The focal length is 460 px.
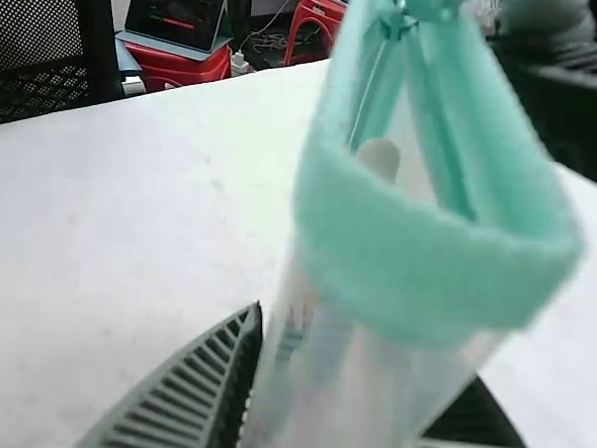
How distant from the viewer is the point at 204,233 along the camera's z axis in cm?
30.4

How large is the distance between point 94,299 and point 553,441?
0.26 m

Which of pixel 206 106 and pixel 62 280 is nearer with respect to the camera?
pixel 62 280

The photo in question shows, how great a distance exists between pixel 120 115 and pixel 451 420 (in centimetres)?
37.1

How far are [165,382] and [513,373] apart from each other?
9.29 inches

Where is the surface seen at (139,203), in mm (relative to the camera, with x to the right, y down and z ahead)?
(-110, -14, 316)

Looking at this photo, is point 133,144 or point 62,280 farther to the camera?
point 133,144

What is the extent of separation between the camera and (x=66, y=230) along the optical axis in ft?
0.95

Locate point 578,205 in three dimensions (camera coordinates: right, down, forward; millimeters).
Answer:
(237, -15, 393)

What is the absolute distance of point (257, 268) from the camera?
0.29 meters

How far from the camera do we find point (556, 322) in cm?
29.9

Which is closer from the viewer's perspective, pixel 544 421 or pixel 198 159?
pixel 544 421

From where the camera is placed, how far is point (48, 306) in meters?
0.25

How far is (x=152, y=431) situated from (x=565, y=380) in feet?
0.87

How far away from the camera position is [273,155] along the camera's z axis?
37.5 cm

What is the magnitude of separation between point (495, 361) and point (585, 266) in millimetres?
128

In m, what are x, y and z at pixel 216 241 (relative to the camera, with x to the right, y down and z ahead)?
(-0.054, 0.011, 0.300)

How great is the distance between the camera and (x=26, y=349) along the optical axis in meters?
0.23

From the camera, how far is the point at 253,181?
1.141 feet

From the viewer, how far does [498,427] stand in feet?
0.28

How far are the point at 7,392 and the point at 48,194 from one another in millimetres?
143
